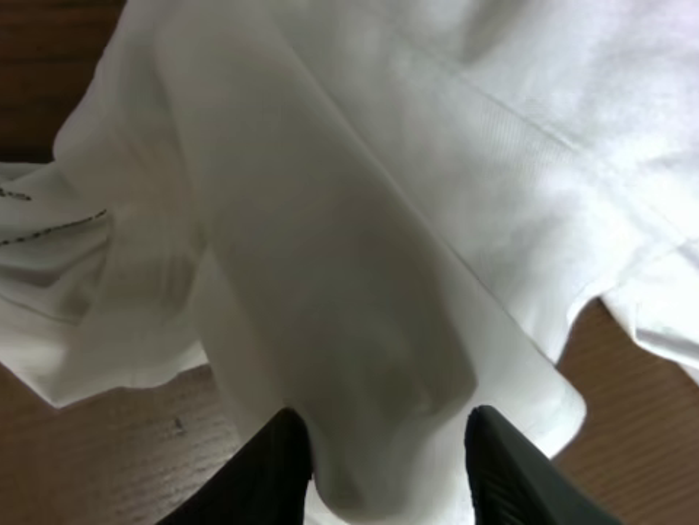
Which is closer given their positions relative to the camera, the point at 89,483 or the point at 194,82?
the point at 194,82

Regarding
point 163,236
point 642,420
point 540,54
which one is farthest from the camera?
point 642,420

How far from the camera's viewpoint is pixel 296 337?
0.286 feet

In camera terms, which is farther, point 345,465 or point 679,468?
point 679,468

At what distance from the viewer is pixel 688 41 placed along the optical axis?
0.261ft

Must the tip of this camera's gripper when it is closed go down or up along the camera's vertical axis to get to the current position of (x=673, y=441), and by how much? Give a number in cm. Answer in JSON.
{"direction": "down", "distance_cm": 4.2}

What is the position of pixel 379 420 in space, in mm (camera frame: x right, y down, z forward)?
(6, 29, 88)

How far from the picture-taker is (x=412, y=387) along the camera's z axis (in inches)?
3.45

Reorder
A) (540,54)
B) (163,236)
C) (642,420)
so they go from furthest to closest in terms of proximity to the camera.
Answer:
(642,420), (163,236), (540,54)

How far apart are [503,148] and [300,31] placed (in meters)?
0.043

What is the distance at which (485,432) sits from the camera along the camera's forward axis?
7.9 cm

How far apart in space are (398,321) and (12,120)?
0.403ft

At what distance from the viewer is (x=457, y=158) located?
0.291 feet

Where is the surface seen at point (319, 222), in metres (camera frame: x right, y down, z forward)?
(-0.005, -0.007, 0.085)

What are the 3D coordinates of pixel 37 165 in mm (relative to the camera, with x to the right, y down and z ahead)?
(-83, -26, 133)

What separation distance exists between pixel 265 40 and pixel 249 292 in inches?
1.77

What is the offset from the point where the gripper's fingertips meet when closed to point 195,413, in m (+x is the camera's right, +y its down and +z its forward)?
(-0.053, 0.012, 0.051)

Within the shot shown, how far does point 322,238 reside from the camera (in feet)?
0.278

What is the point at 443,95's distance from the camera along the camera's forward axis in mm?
85

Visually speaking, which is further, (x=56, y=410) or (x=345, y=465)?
(x=56, y=410)

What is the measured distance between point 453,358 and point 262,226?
0.042m

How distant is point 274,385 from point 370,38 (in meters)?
0.066

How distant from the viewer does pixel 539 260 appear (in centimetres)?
9.5

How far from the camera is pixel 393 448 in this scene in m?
0.088

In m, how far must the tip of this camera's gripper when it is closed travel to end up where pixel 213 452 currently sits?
0.076

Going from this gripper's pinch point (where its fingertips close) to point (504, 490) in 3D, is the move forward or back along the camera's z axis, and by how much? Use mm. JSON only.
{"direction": "back", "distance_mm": 27}

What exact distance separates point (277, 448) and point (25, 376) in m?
0.092
